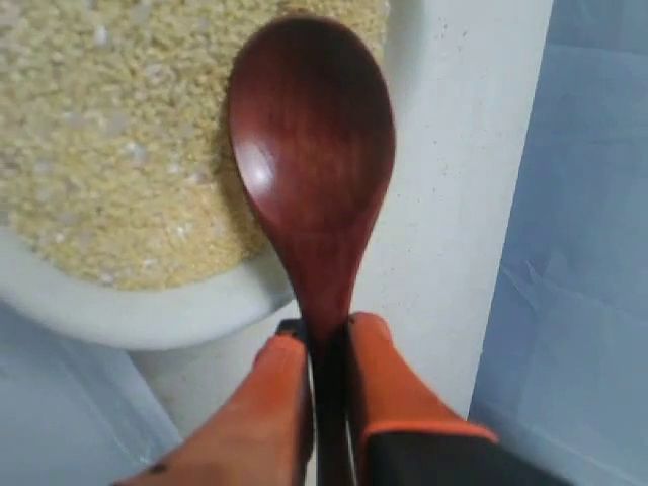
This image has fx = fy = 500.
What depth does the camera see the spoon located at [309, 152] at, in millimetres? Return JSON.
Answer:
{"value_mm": 109}
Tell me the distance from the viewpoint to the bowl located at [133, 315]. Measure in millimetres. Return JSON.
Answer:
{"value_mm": 105}
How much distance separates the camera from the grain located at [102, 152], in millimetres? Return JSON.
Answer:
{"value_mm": 91}
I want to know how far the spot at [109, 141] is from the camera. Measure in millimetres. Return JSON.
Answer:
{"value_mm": 92}
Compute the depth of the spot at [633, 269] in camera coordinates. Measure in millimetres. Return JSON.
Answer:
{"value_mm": 487}
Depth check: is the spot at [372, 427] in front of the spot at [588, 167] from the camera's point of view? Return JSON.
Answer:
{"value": true}
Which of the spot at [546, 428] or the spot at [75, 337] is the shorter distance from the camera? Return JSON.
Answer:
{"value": "spot at [75, 337]"}
